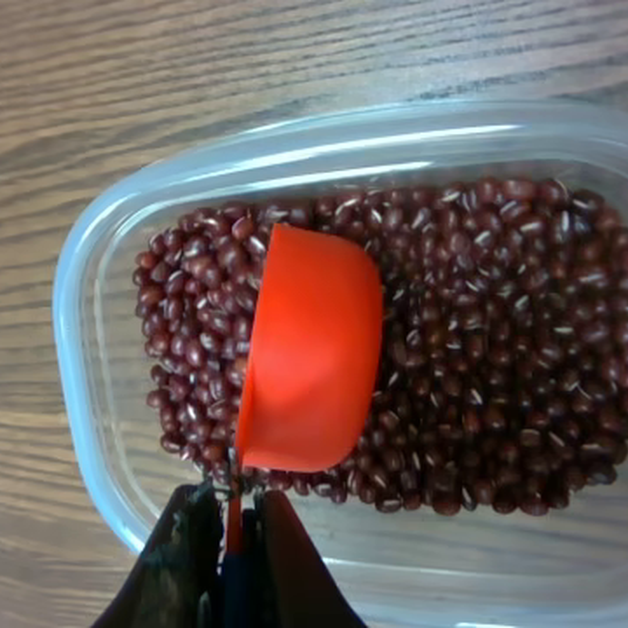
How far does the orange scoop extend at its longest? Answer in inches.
Around 2.3 inches, longest side.
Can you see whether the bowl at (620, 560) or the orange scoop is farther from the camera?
It's the bowl.
